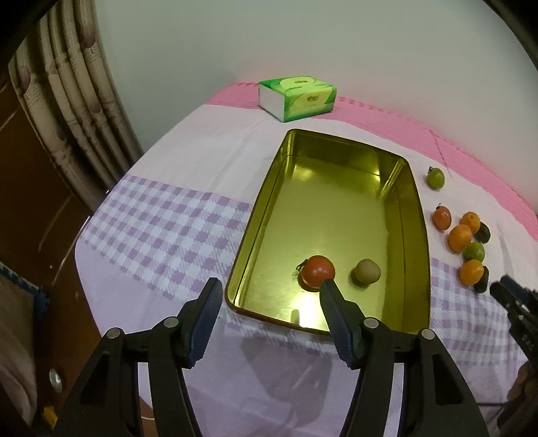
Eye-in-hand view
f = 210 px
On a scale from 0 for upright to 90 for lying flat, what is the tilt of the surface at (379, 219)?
90 degrees
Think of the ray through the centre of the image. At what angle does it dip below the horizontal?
56 degrees
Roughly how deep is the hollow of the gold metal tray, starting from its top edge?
1.7 inches
